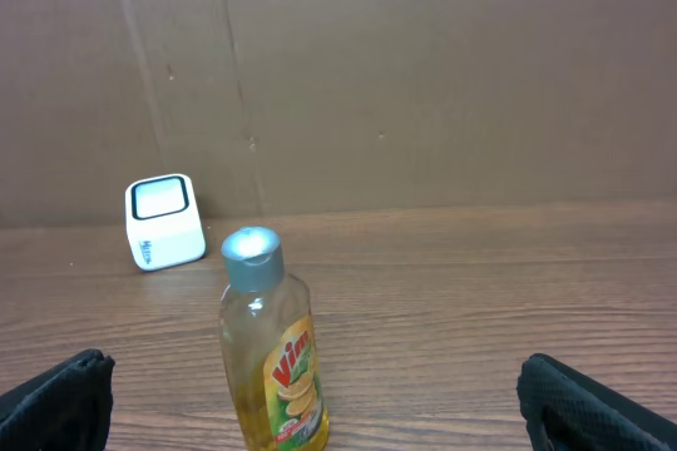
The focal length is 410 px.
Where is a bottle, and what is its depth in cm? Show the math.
Position in the image: (267, 320)
Endpoints: (222, 348), (313, 334)
Size in the image = √((313 − 222)² + (348 − 334)²) = 92 px
Real size ≈ 5.3 cm
Depth = focal length × real size ÷ size in the image = 410 × 5.3 ÷ 92 = 23.6 cm
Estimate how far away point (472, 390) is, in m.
0.310
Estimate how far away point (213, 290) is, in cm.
47.3
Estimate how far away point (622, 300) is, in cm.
38.6
